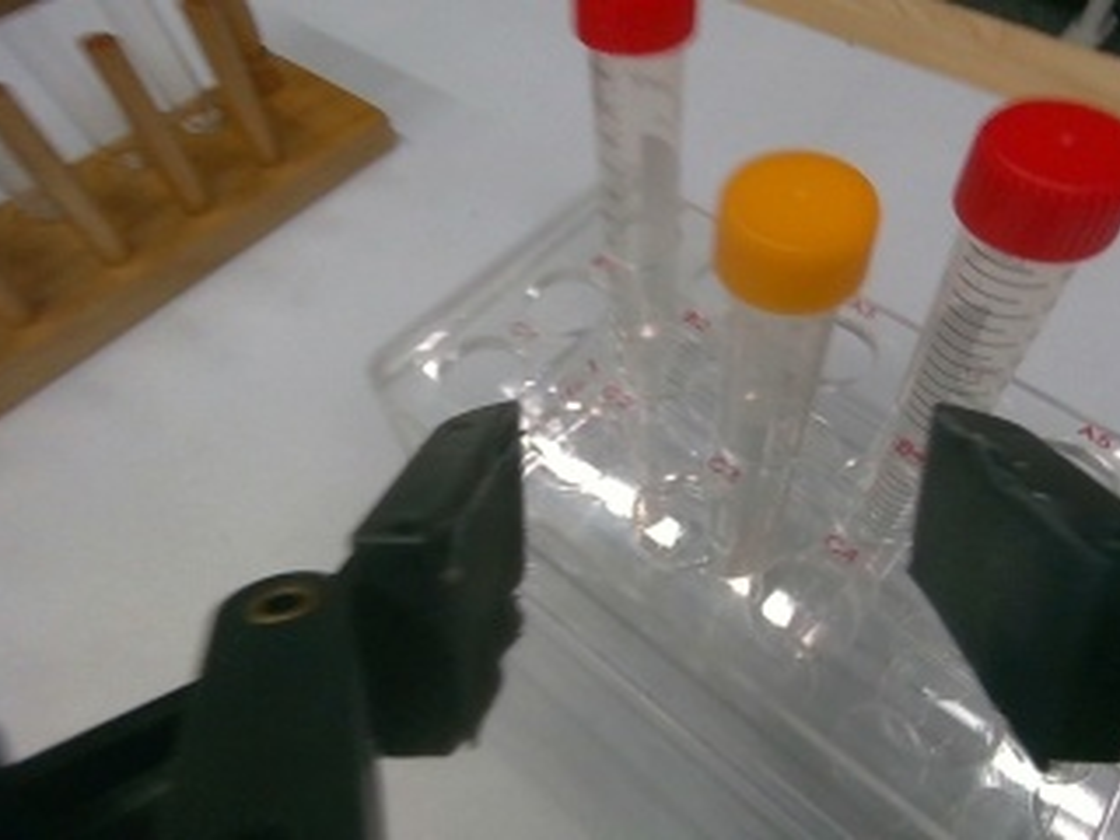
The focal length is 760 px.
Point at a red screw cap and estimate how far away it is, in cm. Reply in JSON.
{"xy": [1058, 169], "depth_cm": 9.0}
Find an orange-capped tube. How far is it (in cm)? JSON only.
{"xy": [799, 201], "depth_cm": 9.6}
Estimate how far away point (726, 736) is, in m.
0.17
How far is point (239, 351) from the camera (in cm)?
23.8
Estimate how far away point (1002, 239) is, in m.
0.10
